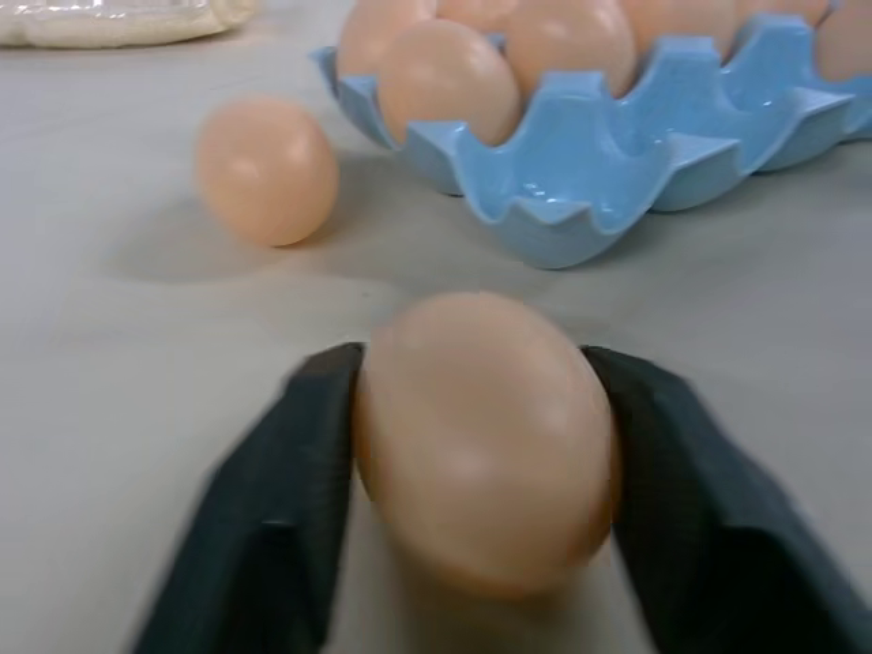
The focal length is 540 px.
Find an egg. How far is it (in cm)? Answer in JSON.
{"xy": [476, 435], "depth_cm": 7.4}
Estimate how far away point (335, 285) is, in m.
0.15
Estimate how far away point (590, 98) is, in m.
0.14
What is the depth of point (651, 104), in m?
0.16
